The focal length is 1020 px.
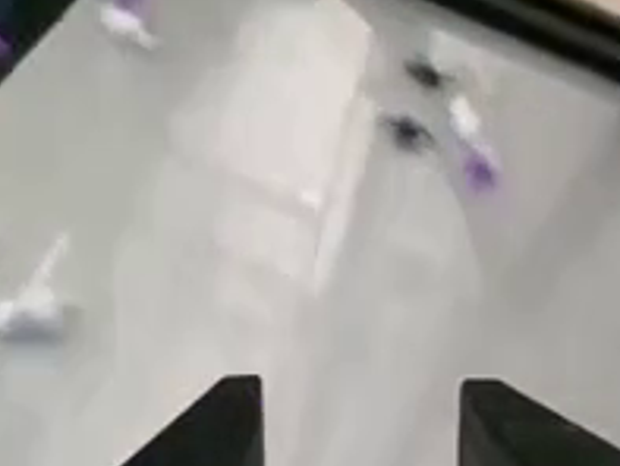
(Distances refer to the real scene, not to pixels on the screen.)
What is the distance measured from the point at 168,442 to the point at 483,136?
1.864 ft

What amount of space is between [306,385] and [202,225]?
3.82 inches

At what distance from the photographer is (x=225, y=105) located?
21.94 inches

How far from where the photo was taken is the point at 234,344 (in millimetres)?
436

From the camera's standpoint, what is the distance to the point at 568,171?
644mm

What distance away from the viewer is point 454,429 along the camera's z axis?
449 millimetres

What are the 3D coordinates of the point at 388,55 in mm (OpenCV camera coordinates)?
(50, -115, 664)

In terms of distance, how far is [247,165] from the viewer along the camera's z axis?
52.7 cm

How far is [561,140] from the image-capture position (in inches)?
26.40

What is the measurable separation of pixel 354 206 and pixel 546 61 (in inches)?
10.89

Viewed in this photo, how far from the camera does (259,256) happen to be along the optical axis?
48.2cm

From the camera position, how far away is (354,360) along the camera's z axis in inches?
17.96

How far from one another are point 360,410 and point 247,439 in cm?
35.3

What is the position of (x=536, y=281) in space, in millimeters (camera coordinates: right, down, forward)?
(120, 26, 548)

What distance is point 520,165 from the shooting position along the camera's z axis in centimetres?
62.9

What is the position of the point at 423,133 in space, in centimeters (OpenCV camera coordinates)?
(6.7, -5.9, 61.3)

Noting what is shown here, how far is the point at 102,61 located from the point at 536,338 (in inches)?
10.60
